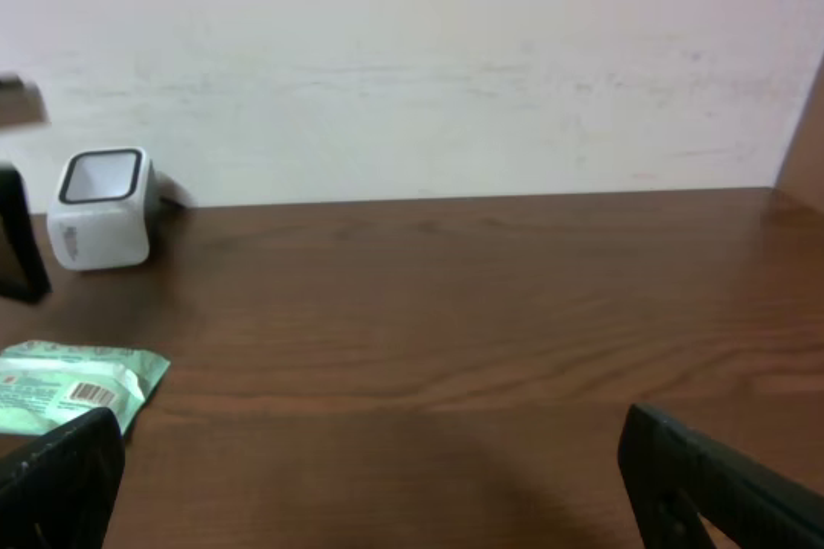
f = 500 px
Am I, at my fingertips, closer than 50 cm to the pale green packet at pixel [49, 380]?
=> Yes
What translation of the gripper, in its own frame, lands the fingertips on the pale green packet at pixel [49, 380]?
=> Left: 20.2 cm, then down: 12.1 cm, then forward: 18.2 cm
